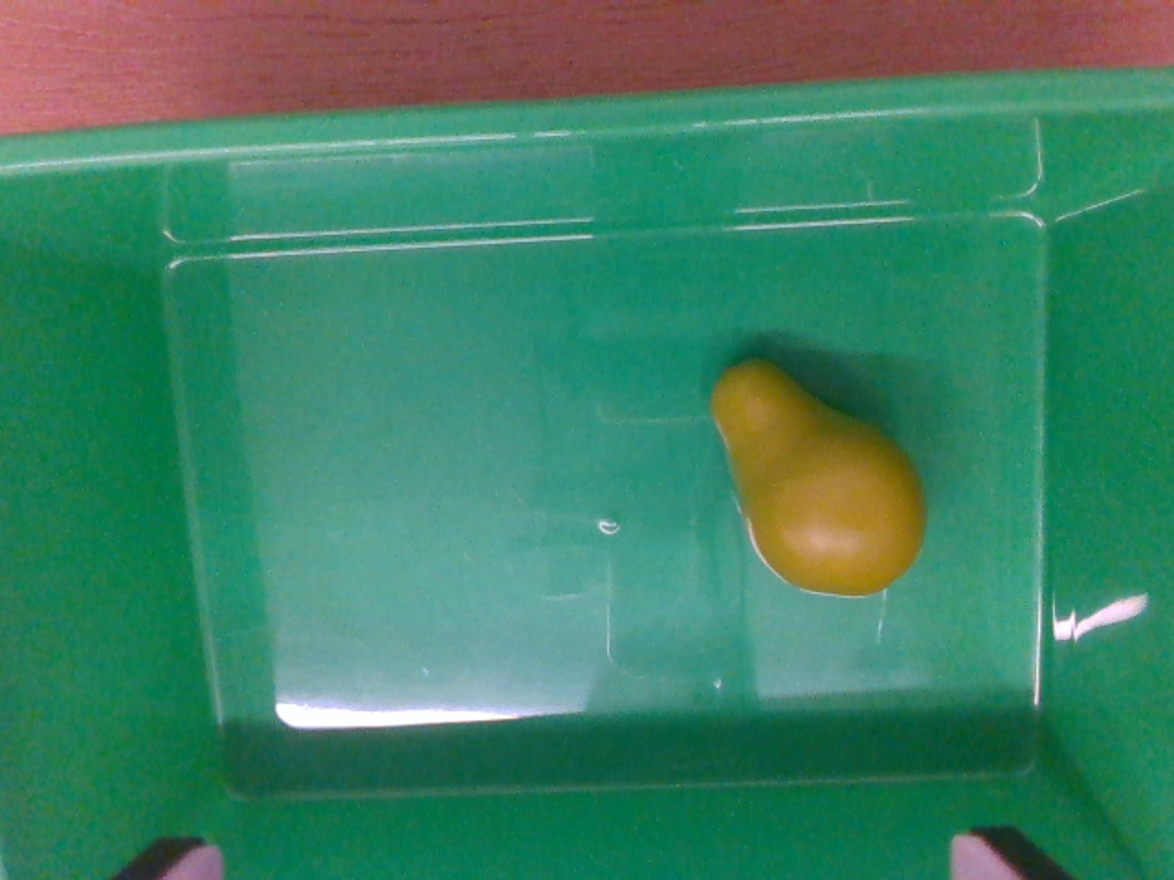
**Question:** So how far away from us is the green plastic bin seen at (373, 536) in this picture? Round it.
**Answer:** It's 46 centimeters away.

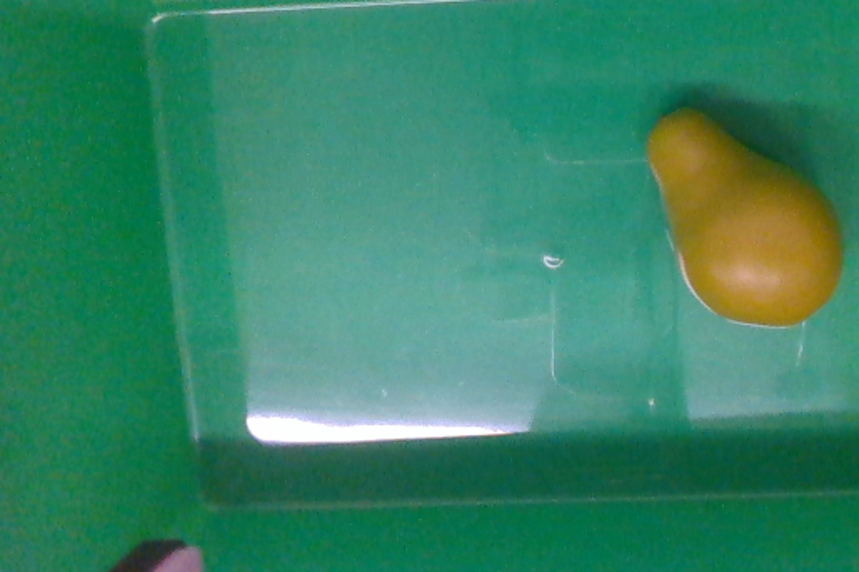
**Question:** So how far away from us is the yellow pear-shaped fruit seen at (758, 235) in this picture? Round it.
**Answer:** It's 38 centimeters away.

